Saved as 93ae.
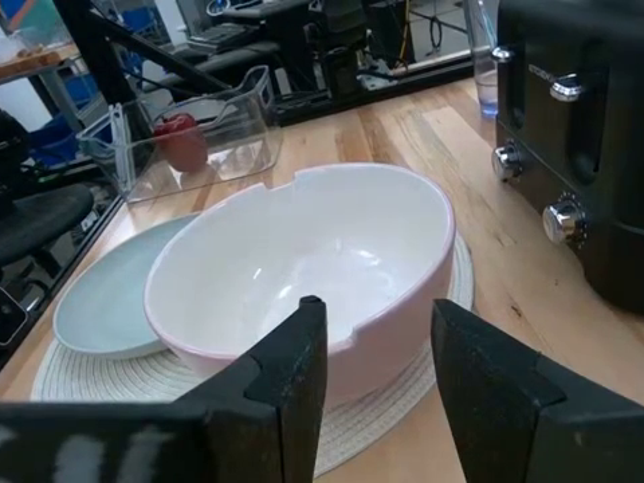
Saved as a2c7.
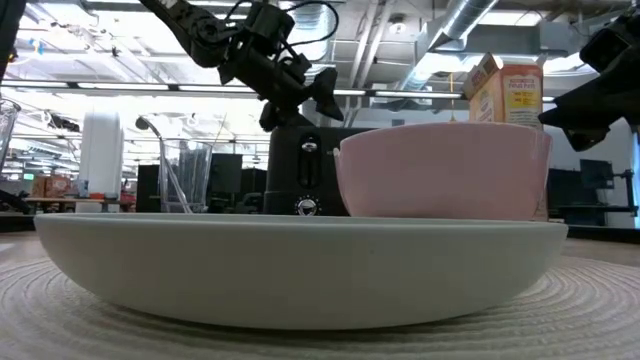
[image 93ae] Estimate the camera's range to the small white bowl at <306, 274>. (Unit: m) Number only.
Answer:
0.348
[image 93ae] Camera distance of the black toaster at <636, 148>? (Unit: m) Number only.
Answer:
0.214
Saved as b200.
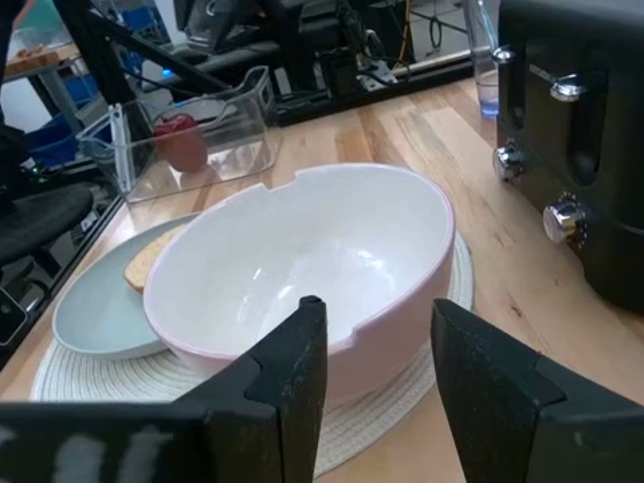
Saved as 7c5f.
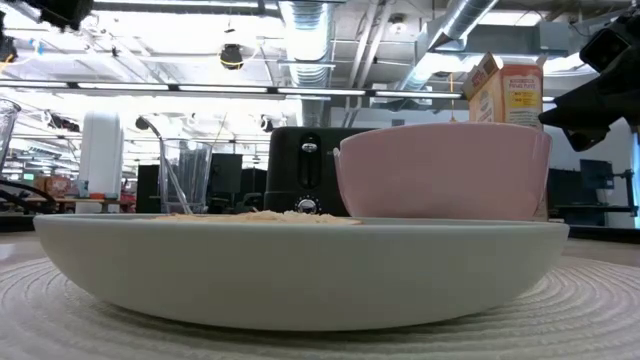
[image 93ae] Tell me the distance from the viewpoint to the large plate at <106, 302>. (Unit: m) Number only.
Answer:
0.426
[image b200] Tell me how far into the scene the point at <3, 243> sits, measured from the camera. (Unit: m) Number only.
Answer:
1.339
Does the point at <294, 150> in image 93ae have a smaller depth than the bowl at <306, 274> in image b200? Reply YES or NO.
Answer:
NO
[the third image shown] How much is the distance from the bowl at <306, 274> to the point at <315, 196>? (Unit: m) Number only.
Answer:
0.061
